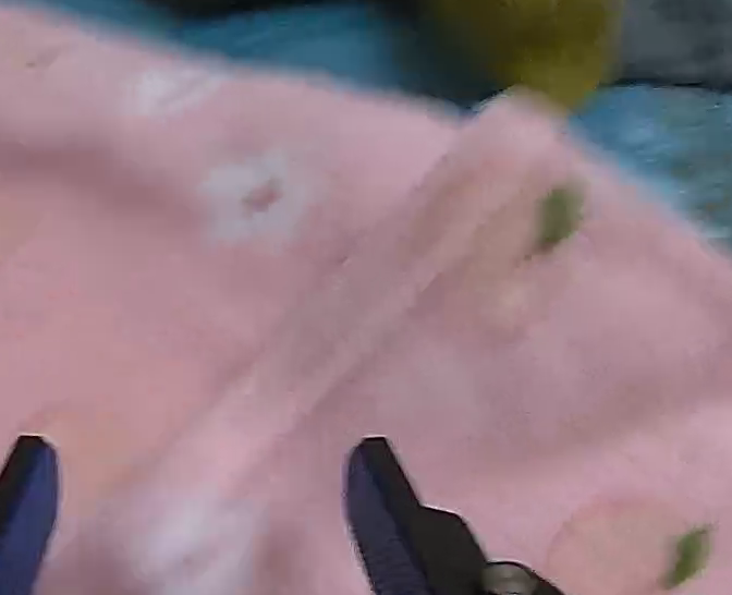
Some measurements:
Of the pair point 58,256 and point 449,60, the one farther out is point 449,60.
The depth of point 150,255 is eight inches.
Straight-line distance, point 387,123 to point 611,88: seven inches.
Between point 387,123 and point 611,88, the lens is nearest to point 387,123.
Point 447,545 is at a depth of four inches.
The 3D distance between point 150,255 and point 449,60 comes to eight inches.
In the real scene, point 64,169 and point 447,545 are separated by seven inches, point to point.
